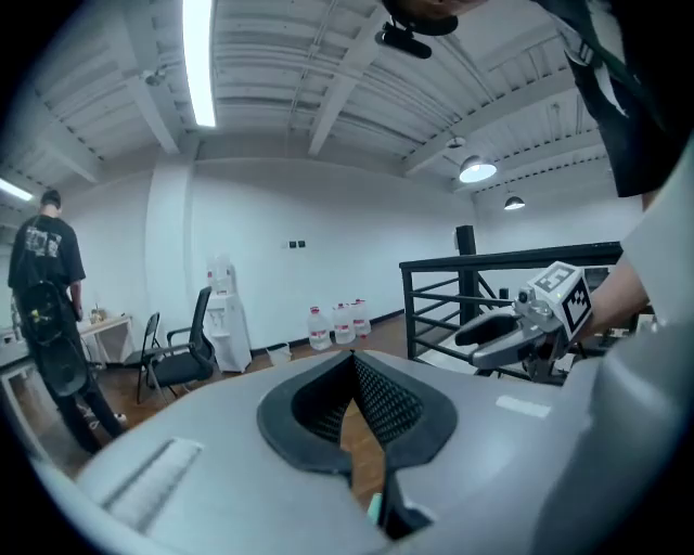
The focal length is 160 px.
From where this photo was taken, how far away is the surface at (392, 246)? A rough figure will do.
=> About 267 centimetres.
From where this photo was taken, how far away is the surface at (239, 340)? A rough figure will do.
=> About 147 centimetres.
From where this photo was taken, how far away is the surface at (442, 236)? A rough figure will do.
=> About 332 centimetres.
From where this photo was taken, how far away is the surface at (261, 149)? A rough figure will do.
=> About 167 centimetres.
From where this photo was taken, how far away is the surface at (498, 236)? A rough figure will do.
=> About 368 centimetres.
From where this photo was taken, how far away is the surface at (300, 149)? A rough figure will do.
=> About 190 centimetres.
